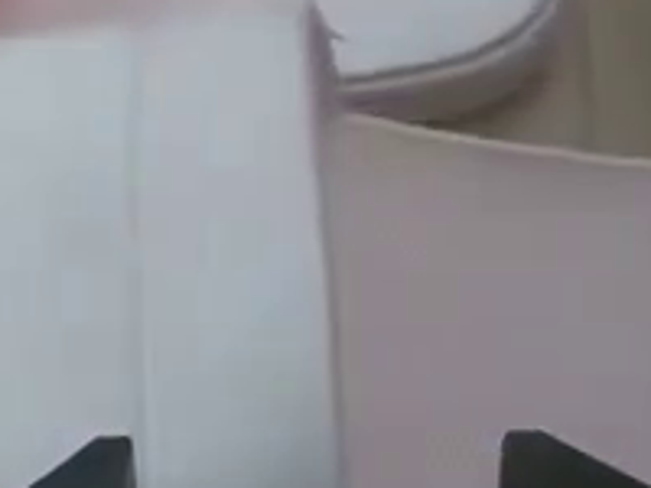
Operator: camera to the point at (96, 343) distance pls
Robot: It's about 5.3in away.
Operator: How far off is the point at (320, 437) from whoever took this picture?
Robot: Around 5.1in.
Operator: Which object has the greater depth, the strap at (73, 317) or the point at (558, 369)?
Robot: Farther: the point at (558, 369)
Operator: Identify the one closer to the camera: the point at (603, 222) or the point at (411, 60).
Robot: The nearer one is the point at (603, 222).
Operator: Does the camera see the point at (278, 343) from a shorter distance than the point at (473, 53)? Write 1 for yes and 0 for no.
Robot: 1
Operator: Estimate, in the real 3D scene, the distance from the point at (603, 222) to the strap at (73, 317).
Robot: It's about 3.8in.
